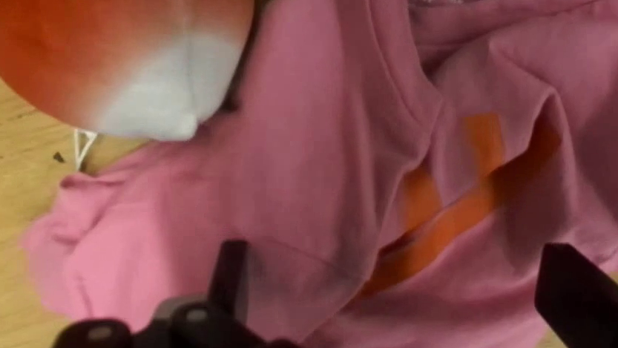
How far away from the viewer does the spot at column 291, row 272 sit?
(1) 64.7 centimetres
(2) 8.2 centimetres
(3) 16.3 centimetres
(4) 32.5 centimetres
(3)
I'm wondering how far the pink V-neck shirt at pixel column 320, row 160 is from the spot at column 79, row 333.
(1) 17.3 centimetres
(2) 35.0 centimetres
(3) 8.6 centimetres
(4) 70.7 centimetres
(3)
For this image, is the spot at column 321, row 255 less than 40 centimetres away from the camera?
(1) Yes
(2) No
(1)
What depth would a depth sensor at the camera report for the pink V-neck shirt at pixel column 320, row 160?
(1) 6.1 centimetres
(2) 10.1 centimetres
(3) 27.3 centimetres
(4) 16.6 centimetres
(4)
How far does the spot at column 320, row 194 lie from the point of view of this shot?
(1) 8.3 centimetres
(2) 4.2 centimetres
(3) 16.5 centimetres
(3)
